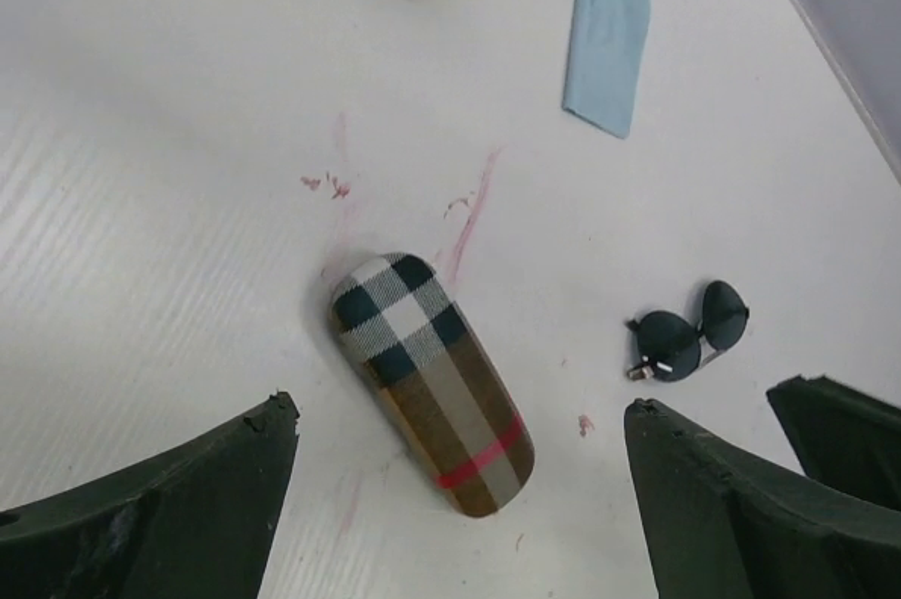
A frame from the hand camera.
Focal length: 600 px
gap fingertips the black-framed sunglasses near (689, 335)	14 inches.
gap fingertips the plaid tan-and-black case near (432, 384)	6 inches.
